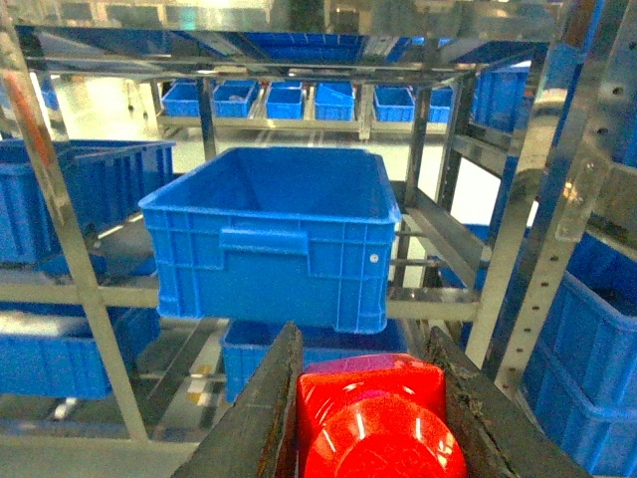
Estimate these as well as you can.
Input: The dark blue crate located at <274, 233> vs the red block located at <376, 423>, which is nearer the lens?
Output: red block
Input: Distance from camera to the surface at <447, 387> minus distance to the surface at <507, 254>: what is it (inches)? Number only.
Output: -20.2
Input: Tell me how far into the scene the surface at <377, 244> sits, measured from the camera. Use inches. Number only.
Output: 18.9
